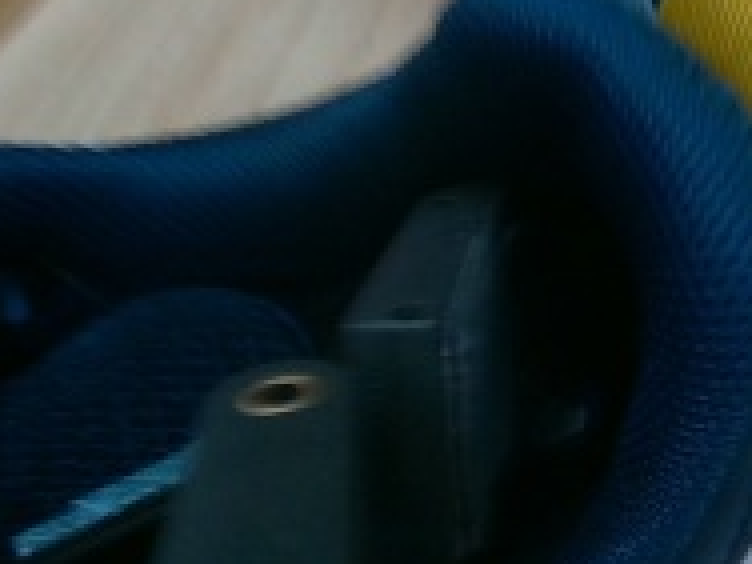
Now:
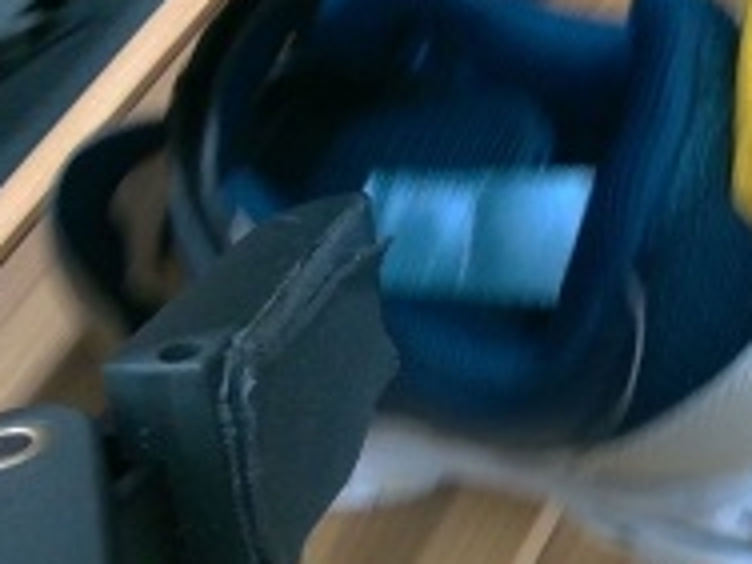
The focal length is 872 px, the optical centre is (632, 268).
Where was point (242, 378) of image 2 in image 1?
on the gripper
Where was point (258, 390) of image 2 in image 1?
on the gripper
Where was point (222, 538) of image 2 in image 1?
on the gripper
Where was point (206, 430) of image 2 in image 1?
on the gripper
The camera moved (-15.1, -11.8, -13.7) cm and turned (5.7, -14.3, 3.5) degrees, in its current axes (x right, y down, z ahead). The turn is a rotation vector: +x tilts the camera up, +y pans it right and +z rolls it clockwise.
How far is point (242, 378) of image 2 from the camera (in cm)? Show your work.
Match in image 1: it moves with the camera, so can't triangulate
Depth by eye: about 7.0 cm
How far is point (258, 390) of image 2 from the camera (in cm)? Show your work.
Match in image 1: it moves with the camera, so can't triangulate
Depth by eye: about 7.3 cm
